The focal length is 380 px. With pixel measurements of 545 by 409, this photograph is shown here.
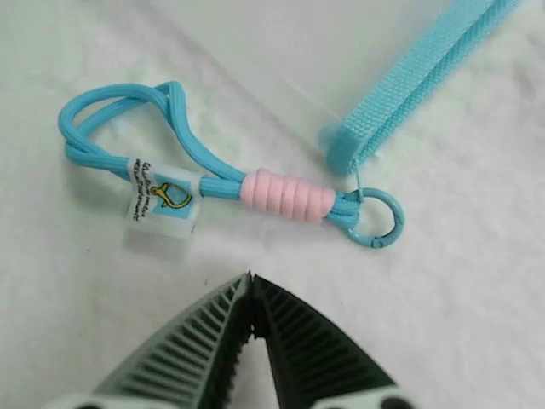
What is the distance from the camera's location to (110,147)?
189 millimetres

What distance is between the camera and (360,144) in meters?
0.16

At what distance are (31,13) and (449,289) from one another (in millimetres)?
251

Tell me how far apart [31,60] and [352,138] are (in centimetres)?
17.3

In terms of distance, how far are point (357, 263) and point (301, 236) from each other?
27mm

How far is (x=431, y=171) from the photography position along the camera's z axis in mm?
174

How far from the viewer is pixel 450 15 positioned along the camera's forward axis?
0.547 feet

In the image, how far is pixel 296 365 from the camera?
0.303 ft

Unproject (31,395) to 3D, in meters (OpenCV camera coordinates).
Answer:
(-0.110, 0.086, 0.175)

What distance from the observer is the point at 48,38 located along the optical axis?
0.20m

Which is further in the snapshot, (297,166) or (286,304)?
(297,166)

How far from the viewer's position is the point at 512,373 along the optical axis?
0.506ft

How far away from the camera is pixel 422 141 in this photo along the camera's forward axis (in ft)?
0.58

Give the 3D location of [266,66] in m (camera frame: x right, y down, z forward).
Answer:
(-0.003, -0.069, 0.189)

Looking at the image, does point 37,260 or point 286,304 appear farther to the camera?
point 37,260

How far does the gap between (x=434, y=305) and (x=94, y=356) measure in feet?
0.49

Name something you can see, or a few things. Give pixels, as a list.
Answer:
- ring (375,220)
